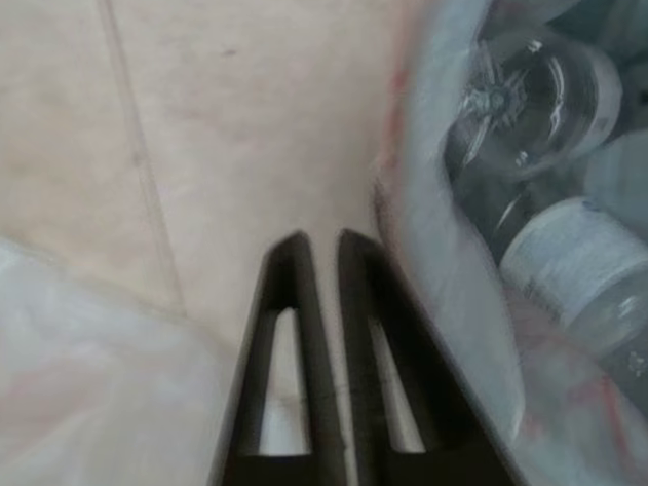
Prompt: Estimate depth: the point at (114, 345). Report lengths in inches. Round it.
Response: Looks like 18in.

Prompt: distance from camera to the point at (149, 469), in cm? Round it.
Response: 42cm from the camera.

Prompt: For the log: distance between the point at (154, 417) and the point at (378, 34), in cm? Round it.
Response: About 34cm apart.

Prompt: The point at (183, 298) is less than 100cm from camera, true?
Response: yes

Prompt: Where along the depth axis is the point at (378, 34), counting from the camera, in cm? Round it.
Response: 55cm or so.

